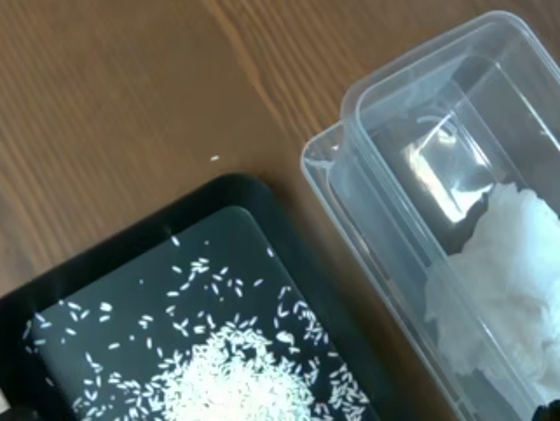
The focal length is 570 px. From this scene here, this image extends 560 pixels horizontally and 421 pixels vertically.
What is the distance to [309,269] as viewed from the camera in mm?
376

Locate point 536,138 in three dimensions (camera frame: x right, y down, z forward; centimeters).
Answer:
(16.7, -4.6, 36.9)

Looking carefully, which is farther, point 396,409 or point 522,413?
point 396,409

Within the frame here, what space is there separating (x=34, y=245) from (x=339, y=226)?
200mm

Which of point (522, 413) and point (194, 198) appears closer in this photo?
point (522, 413)

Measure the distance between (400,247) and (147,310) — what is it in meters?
0.164

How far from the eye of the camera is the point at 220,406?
346 mm

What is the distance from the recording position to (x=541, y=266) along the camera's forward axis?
0.368 meters

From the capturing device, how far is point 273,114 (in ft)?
1.348

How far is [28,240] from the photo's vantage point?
0.360 m

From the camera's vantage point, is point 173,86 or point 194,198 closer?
point 194,198

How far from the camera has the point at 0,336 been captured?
0.332 meters

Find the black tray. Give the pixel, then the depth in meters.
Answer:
[79,287], 0.351 meters

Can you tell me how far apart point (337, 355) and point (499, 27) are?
0.738 ft

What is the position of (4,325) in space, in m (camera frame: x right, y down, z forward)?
(-0.164, 0.069, 0.334)

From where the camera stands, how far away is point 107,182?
14.90 inches

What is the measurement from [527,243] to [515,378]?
0.112 m

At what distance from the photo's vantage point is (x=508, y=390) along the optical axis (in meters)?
0.315
